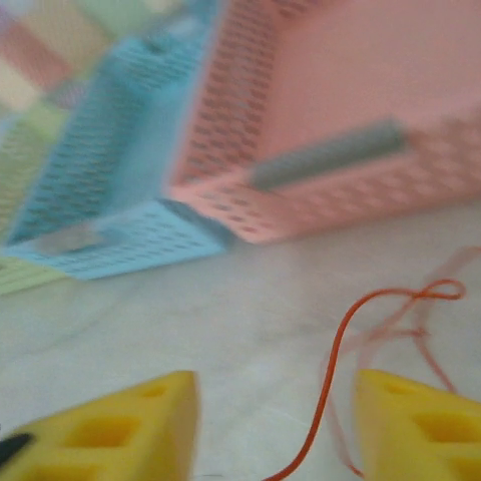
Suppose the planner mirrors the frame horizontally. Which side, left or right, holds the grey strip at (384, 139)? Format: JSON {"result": "left"}
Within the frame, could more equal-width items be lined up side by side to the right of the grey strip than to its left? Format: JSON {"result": "no"}
